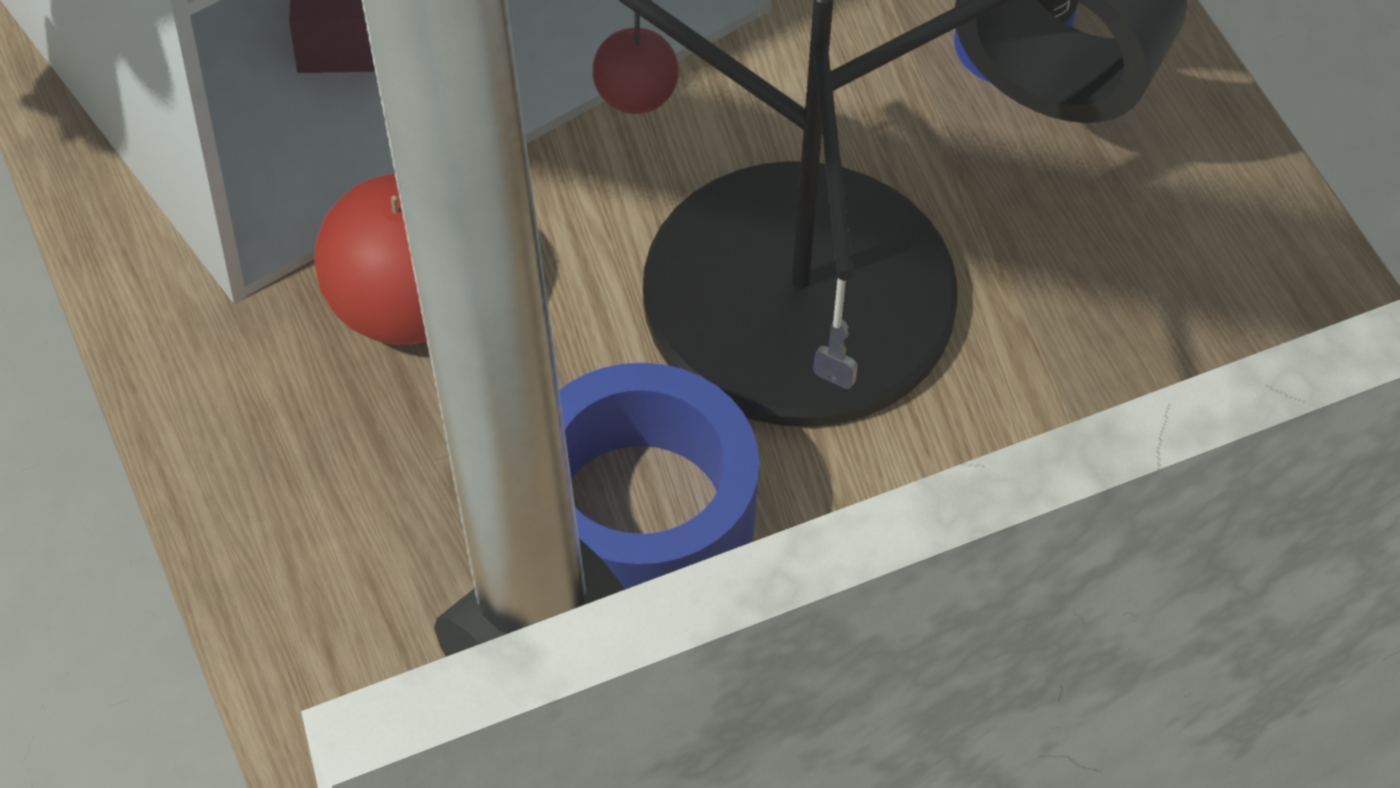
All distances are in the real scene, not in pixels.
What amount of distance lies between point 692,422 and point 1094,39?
286 millimetres

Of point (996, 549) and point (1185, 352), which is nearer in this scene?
point (996, 549)

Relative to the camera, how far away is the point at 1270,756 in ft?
2.864

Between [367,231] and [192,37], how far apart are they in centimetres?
13.8

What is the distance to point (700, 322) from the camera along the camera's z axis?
1.349 metres

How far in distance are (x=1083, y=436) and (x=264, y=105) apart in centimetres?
82.7

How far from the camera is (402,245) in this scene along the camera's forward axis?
129.9 cm

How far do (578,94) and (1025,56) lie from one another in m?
0.229

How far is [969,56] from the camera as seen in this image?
1.367m

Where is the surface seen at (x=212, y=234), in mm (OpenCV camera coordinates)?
(-231, -75, 1332)

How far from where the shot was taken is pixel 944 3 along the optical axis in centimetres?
148.2

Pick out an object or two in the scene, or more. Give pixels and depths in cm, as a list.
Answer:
- ball (635, 71): 127.6 cm

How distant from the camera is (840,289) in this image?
115.1 centimetres

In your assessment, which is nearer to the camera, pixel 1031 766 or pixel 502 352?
pixel 1031 766

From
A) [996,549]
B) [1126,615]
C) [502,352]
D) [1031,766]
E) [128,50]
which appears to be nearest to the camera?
[996,549]

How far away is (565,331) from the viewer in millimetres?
1362

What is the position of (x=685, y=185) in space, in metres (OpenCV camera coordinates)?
(-0.007, -0.105, 1.412)

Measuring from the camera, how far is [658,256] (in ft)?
4.496
